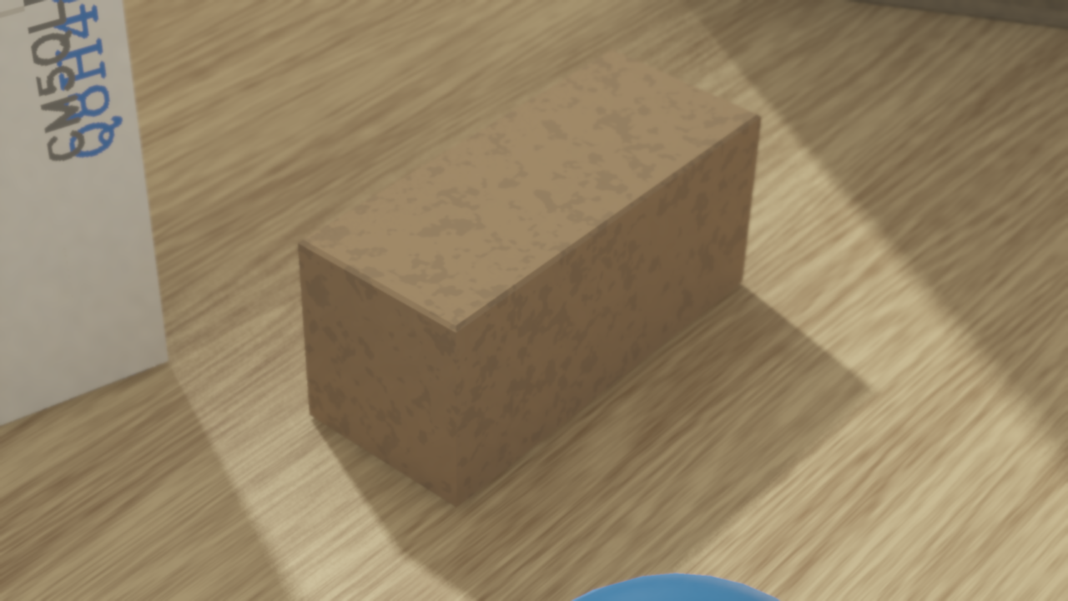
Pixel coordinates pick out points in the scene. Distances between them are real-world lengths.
distance the spot at pixel (803, 585) to the spot at pixel (1008, 342) ... 0.09 m
true distance the spot at pixel (200, 171) to the spot at pixel (133, 38) ... 0.07 m
the spot at pixel (1008, 342) camera distance ... 0.42 m
